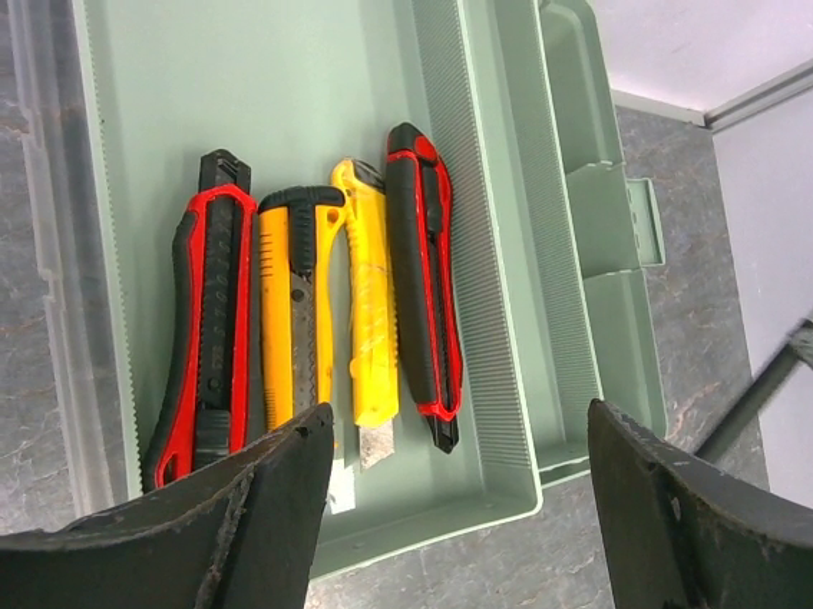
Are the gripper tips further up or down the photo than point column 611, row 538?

up

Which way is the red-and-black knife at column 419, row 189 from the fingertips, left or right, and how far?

left by 0.8 inches

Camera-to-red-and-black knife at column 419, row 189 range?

10.6 inches

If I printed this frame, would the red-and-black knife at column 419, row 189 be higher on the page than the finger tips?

yes

